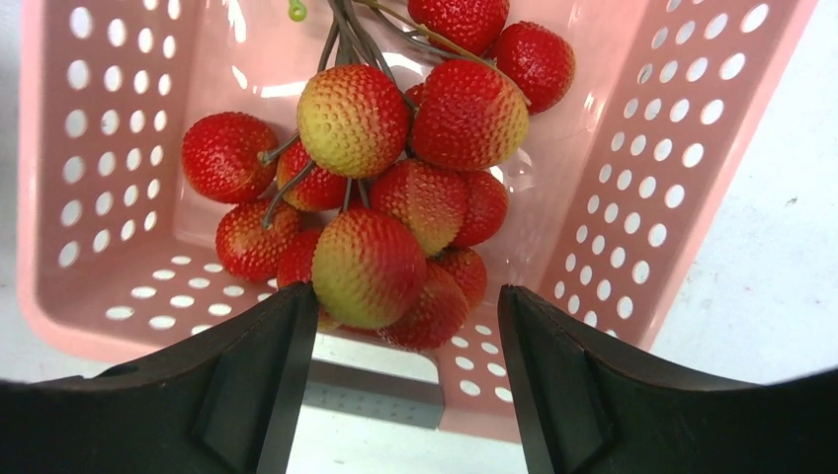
Figure out the distance from the fingertips to the pink basket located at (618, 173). (Unit: mm) Digits only. 108
